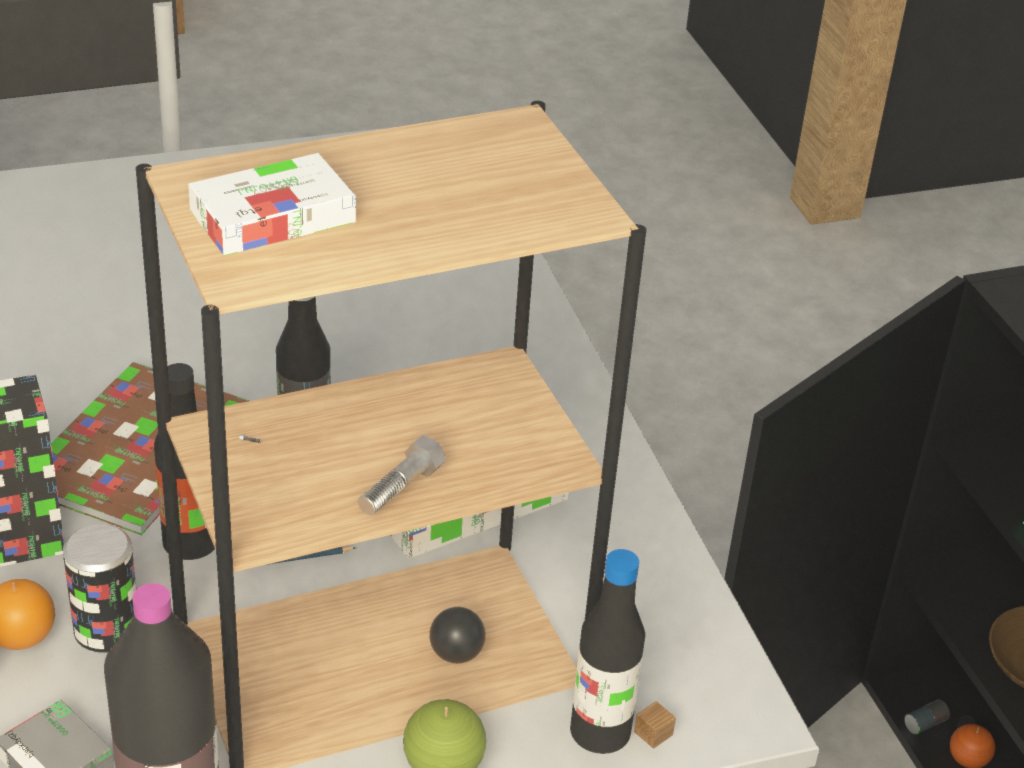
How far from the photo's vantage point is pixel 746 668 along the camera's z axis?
73.23 inches

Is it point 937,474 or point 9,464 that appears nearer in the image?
point 9,464

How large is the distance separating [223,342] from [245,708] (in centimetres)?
59.4

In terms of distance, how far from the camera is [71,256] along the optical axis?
235.4 cm

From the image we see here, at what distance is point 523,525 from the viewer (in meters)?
2.007

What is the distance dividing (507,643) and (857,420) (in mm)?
670

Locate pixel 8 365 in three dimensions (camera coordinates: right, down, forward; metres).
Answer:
(-0.600, -0.022, 2.174)

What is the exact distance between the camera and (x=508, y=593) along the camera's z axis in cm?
191.6

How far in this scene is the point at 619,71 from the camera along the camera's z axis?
4.306 m

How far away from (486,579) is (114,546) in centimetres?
39.6

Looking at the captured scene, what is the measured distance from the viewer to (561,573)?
1952 mm

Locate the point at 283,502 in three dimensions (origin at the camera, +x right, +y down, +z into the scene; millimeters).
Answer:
(-201, 104, 1607)

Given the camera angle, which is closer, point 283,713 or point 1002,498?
point 283,713

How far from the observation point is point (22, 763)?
167.9cm

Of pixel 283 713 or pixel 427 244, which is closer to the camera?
pixel 427 244

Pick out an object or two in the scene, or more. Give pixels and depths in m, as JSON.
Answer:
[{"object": "bolt", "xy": [404, 473], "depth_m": 1.610}, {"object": "bottle", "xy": [609, 661], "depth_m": 1.681}]

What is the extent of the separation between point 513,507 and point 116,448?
0.463 metres

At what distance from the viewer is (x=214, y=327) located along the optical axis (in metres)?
1.372
